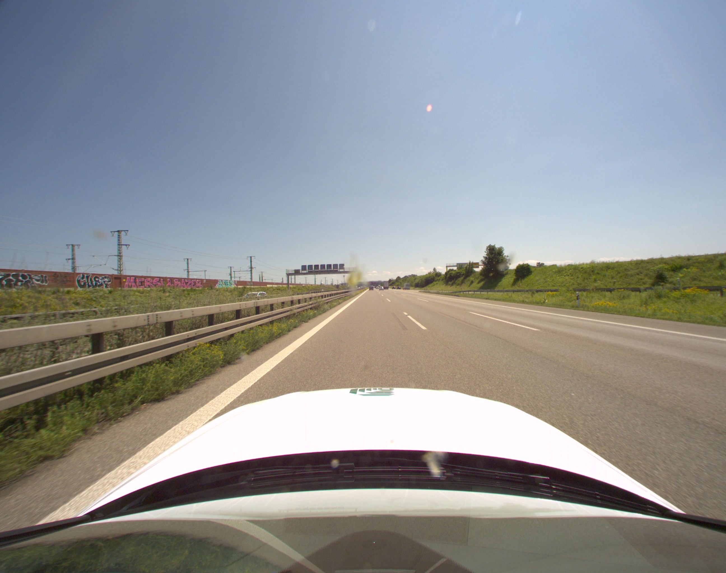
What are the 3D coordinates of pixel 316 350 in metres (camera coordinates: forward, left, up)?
(6.45, 1.22, -1.55)

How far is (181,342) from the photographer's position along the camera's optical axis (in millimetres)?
4920

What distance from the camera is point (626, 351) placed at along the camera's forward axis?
6.09 meters

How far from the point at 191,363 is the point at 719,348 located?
11.2 metres

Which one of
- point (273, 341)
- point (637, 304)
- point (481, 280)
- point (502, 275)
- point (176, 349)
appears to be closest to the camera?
point (176, 349)

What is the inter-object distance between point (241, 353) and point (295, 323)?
463 centimetres

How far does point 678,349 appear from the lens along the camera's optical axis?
6199 millimetres

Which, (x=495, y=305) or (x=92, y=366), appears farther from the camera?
(x=495, y=305)

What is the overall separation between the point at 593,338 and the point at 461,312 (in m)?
7.47

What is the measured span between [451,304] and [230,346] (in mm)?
19125

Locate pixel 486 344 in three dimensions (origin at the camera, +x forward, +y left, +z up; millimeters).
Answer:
(6844, -2981, -1486)

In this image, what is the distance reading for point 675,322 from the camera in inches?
418

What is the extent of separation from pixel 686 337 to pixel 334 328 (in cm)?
1045

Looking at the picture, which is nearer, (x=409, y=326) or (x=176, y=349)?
(x=176, y=349)

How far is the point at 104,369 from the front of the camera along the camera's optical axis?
341 cm

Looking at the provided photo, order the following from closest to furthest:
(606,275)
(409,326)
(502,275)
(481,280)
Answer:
(409,326), (606,275), (502,275), (481,280)

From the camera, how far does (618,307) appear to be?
14.2 m

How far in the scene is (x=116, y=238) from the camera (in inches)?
1991

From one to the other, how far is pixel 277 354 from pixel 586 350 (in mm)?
7023

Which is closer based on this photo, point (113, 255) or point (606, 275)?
point (606, 275)

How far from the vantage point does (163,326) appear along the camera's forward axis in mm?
5516

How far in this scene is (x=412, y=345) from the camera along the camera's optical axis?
695 cm

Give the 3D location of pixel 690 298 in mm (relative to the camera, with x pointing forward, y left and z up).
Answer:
(14806, -17596, -763)
